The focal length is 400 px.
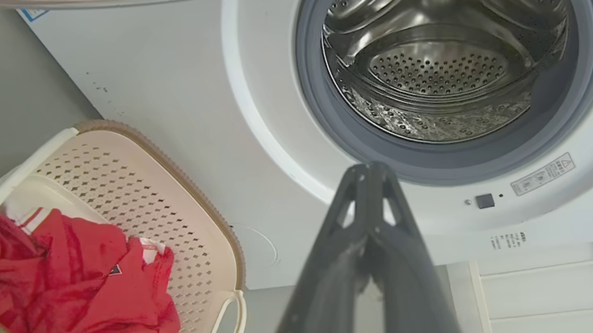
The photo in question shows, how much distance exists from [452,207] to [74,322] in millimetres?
456

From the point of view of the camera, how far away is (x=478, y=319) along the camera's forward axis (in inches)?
68.08

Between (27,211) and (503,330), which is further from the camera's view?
(503,330)

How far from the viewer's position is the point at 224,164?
587mm

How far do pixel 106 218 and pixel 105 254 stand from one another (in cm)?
7.4

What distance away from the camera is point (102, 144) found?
0.492 m

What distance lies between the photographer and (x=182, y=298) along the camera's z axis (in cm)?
60.7

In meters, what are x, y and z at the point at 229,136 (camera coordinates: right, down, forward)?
(-0.086, -0.040, 0.551)

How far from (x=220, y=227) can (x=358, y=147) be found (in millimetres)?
220

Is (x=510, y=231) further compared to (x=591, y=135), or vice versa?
(x=510, y=231)

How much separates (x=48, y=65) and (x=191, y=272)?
1.113ft

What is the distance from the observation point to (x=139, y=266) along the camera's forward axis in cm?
54.5

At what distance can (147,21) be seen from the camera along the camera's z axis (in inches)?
19.06

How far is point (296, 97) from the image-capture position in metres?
0.504

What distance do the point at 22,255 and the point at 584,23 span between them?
2.058ft

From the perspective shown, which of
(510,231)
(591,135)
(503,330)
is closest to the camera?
(591,135)

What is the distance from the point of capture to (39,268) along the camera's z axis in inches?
18.85

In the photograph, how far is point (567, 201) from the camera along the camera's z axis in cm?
45.4

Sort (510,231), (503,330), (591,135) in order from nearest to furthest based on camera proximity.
(591,135) → (510,231) → (503,330)

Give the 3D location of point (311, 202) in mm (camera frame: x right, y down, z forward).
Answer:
(22, 53, 583)

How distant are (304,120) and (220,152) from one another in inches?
5.22

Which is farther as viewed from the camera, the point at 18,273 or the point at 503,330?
the point at 503,330

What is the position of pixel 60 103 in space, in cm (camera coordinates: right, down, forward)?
(-30.9, -8.5, 58.7)
